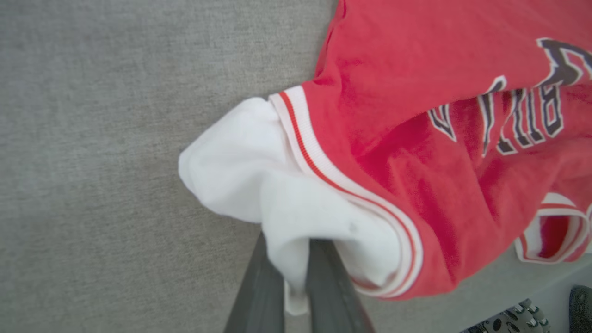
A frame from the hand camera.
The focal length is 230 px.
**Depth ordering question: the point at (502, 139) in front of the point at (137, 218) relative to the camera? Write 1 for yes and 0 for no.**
0

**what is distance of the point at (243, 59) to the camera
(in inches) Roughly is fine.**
4

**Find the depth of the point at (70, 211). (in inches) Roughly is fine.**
4

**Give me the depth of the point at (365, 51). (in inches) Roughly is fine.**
5

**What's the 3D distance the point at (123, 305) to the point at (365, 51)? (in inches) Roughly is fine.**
7

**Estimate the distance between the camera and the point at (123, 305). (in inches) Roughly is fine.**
4

